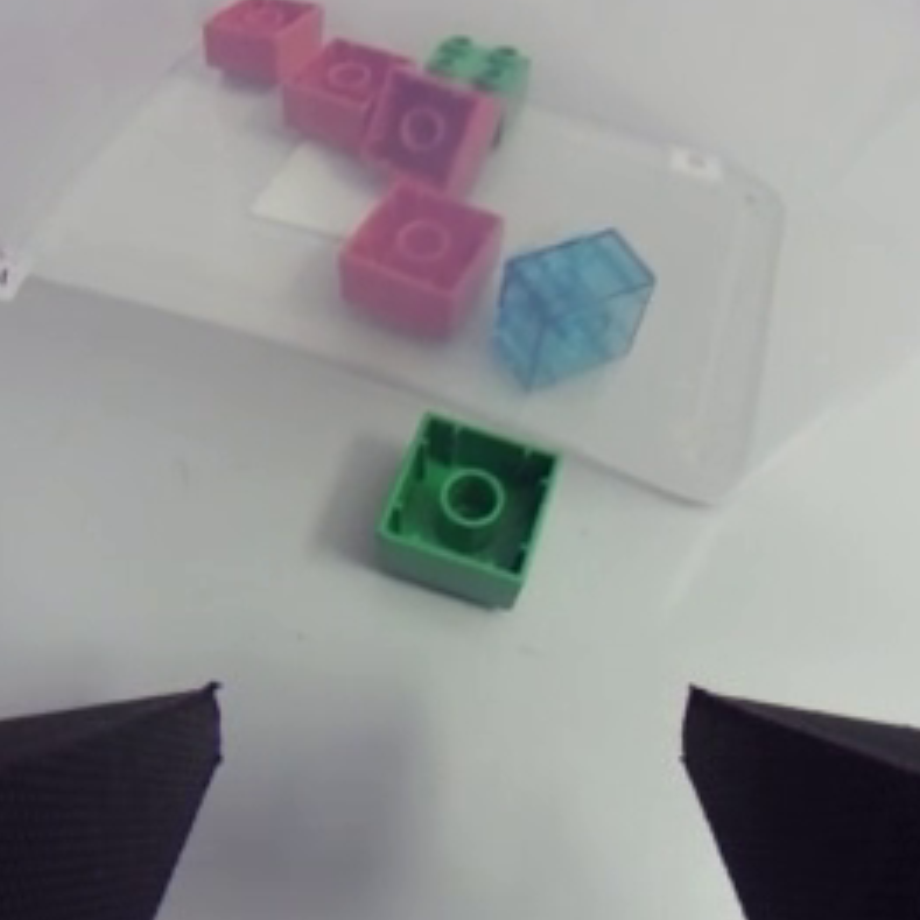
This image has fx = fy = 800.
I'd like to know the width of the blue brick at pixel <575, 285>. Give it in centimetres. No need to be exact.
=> I'd say 4cm.
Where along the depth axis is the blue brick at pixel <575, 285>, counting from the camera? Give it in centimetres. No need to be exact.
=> About 18cm.
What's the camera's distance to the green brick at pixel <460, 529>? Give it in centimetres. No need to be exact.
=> About 16cm.
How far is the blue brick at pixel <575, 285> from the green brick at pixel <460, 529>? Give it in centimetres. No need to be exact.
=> About 7cm apart.
